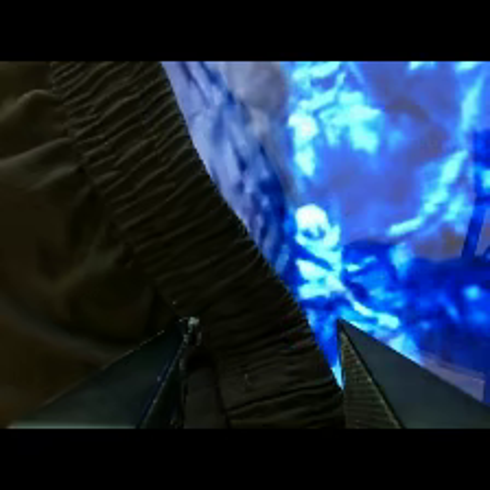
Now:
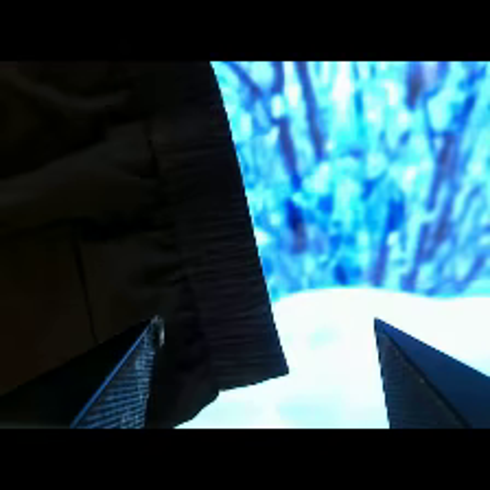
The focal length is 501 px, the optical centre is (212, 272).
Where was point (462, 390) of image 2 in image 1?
on the gripper
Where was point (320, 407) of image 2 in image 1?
out of view
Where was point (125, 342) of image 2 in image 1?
on the gripper
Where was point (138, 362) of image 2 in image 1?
on the gripper
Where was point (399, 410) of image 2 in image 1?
on the gripper
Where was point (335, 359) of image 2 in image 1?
out of view
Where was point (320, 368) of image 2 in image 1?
out of view
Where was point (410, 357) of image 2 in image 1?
on the gripper
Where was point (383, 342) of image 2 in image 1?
on the gripper
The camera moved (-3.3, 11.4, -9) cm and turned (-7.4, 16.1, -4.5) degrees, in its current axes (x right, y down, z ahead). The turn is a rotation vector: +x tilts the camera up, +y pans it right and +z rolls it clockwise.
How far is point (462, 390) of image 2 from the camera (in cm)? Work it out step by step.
In image 1: it moves with the camera, so can't triangulate
Depth by eye ≈ 11.3 cm
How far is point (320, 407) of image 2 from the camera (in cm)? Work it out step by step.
In image 1: out of view, so can't triangulate
Depth by eye ≈ 37.9 cm
